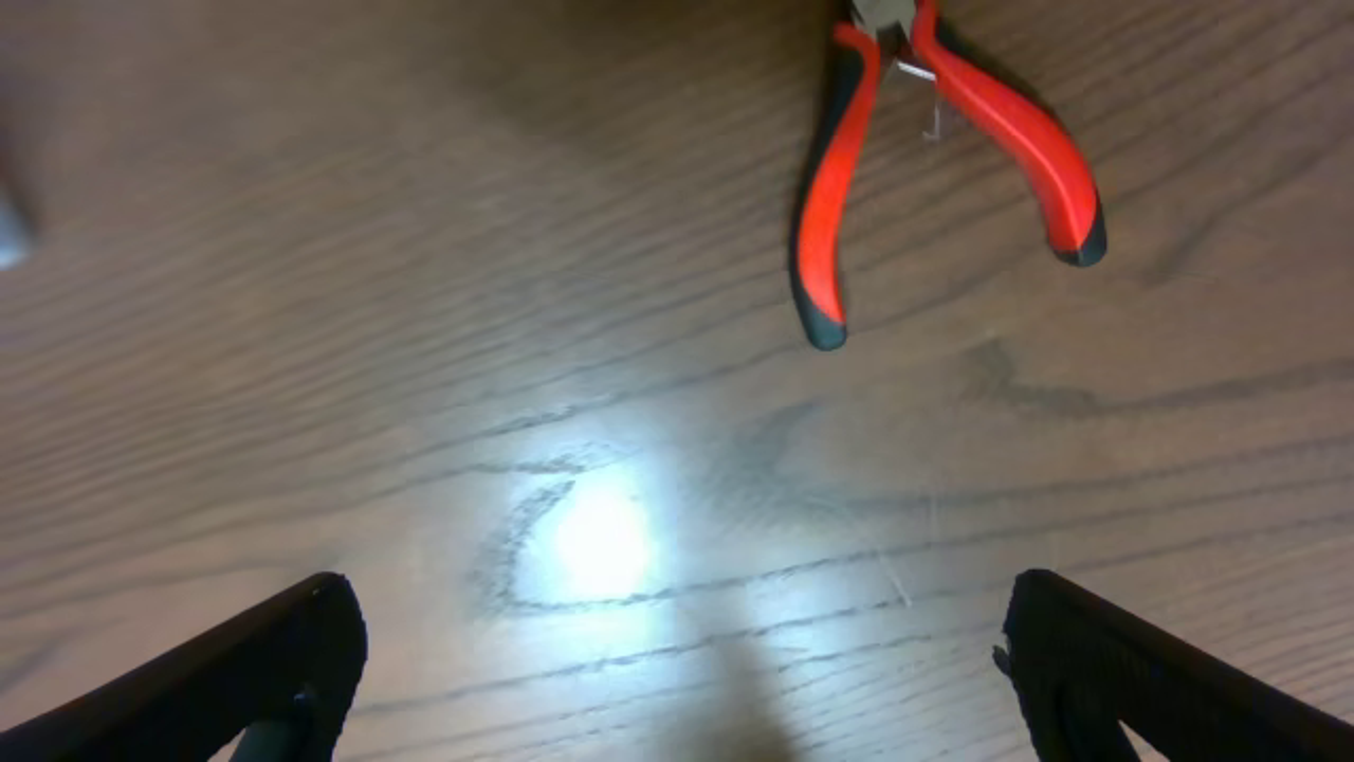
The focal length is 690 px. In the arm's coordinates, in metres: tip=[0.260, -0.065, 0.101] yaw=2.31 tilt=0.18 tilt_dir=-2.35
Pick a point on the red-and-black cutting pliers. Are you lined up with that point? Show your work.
Red-and-black cutting pliers: at (1050, 161)
Spot straight below the gripper: (676, 399)
Offset right in the image ≈ 0.094 m
Offset up in the image ≈ 0.067 m
Image right, in the arm's axes = (cos(yaw), sin(yaw)) = (cos(2.31), sin(2.31)) = (-0.674, 0.739)
Image up, in the arm's axes = (-sin(yaw), cos(yaw)) = (-0.739, -0.674)
Move = offset right × image right + offset up × image up = 0.094 × (-0.674, 0.739) + 0.067 × (-0.739, -0.674) = (-0.113, 0.024) m
Target = tip + move = (0.260, -0.065) + (-0.113, 0.024) = (0.147, -0.041) m
Distance to move = √((-0.113)² + 0.024²) = 0.116 m
Lined up (within 0.02 m)? 0.116 ≥ 0.02, so no
